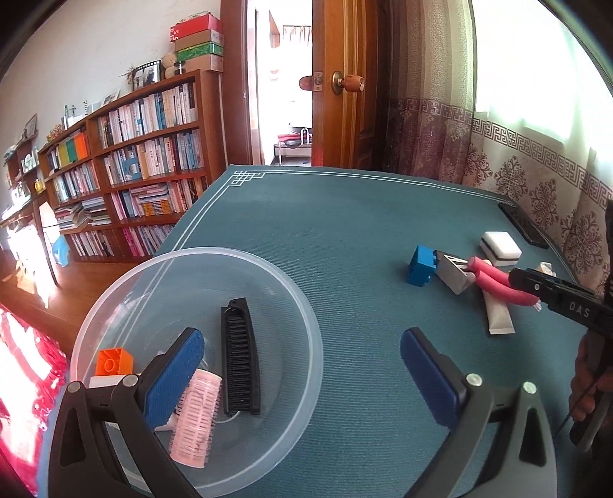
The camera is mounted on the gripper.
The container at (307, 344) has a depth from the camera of 6 inches.
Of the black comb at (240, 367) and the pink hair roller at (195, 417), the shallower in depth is the pink hair roller.
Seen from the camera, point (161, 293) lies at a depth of 9 inches.
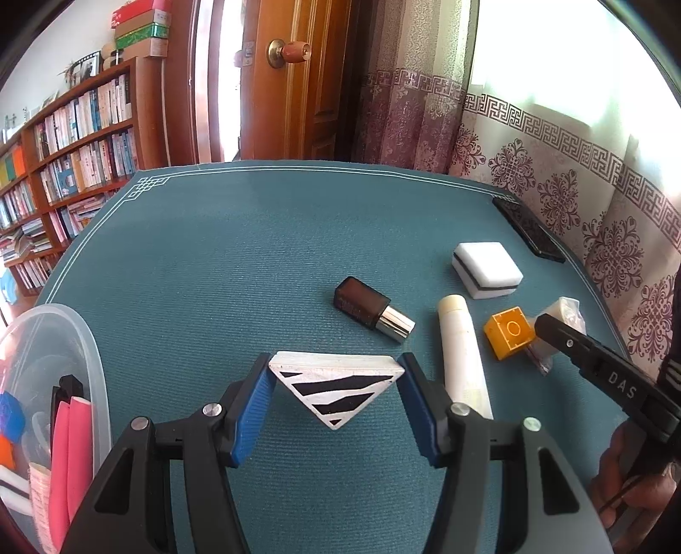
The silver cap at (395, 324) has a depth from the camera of 7 inches.
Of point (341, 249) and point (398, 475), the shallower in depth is point (398, 475).
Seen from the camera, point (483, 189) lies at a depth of 17 inches.
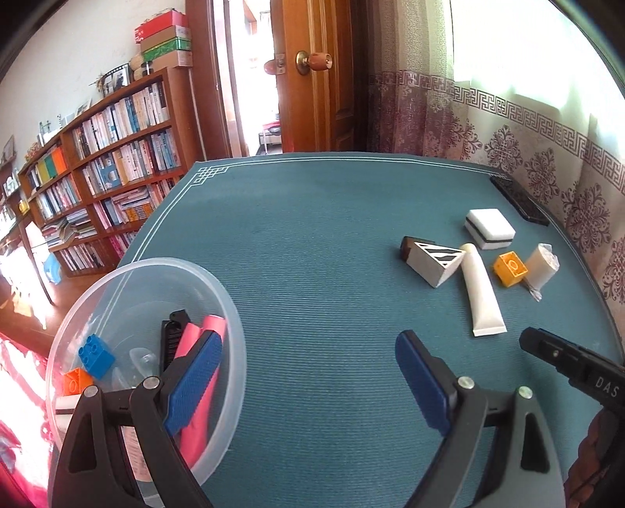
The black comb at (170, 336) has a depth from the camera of 6 inches.
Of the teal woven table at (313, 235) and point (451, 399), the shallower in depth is point (451, 399).
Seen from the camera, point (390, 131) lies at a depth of 26 inches.
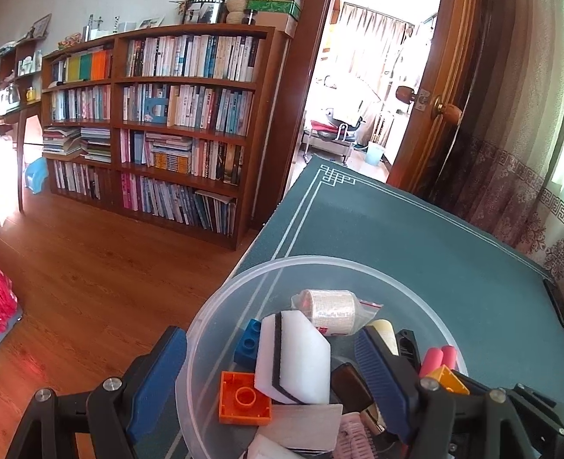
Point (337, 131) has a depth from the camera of 107 inches.
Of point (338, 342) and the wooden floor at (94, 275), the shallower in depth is point (338, 342).
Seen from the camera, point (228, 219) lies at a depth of 54 inches.
